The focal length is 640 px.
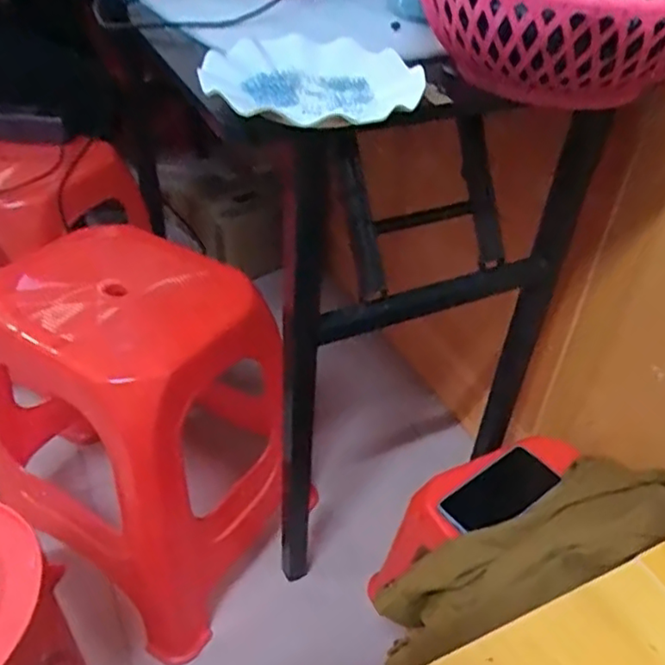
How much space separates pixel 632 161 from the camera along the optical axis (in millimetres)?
760

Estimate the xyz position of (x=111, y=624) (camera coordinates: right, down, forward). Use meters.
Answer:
(-0.306, 0.404, 0.882)

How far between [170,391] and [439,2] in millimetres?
470

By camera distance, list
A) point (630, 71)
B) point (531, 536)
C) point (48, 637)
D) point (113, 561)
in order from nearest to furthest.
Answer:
point (630, 71) < point (48, 637) < point (531, 536) < point (113, 561)

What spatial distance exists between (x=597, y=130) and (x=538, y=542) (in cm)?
46.4

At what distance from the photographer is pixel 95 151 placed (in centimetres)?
100.0

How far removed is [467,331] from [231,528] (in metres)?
0.535

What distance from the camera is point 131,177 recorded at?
1156 mm

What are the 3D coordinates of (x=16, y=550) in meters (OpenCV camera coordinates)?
(-0.309, 0.214, 0.624)

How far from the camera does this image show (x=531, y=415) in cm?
103.6

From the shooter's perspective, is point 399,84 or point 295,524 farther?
point 295,524

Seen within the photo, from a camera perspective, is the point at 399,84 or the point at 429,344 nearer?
the point at 399,84

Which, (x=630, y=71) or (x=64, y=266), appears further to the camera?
(x=64, y=266)

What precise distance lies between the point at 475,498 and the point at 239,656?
0.424 metres

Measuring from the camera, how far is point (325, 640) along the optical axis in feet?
3.126

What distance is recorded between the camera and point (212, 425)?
47.59 inches

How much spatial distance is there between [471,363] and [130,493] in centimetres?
65.1

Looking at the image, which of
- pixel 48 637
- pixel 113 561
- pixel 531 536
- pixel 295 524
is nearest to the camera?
pixel 48 637

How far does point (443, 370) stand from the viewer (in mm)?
1198

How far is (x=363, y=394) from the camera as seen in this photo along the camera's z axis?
47.82 inches

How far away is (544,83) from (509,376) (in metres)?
0.490

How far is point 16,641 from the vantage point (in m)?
0.564

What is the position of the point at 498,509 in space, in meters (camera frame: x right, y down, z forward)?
(0.207, 0.221, 0.794)
